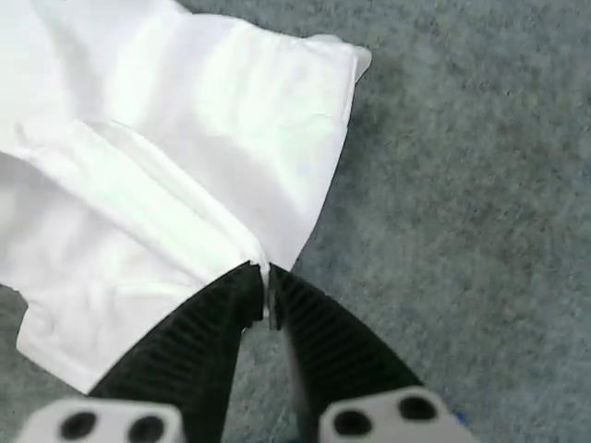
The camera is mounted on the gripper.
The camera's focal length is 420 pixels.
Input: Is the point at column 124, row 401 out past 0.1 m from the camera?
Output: No.
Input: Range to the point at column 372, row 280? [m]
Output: 0.282
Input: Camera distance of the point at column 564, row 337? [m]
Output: 0.309
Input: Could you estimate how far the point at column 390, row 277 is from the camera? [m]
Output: 0.284
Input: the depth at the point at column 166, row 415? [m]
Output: 0.075
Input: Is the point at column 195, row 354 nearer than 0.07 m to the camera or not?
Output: No.
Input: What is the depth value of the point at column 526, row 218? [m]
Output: 0.290
